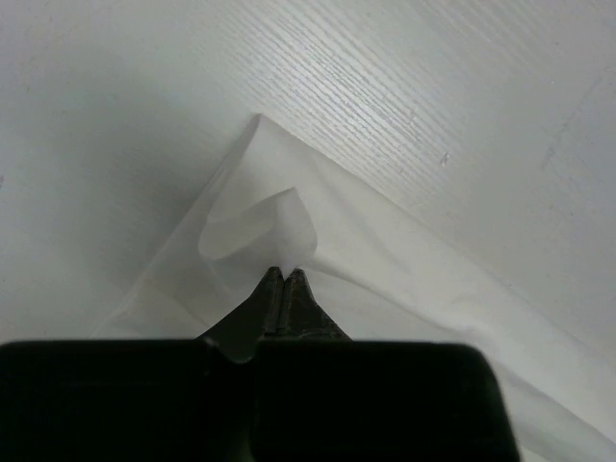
Q: I want the one farther from the camera, the surface at (x=412, y=104) or the surface at (x=56, y=447).
A: The surface at (x=412, y=104)
Q: camera to the surface at (x=76, y=42) distance pls
A: Around 7.0 in
Q: what depth is the surface at (x=87, y=258) at
A: Around 8.2 in
Q: I want to know how far the surface at (x=244, y=186) is from the camera.
A: Around 8.1 in
Q: Depth reading at the surface at (x=197, y=21)?
A: Around 7.1 in
Q: Tell me the distance between the camera and the surface at (x=220, y=199).
A: Around 8.1 in
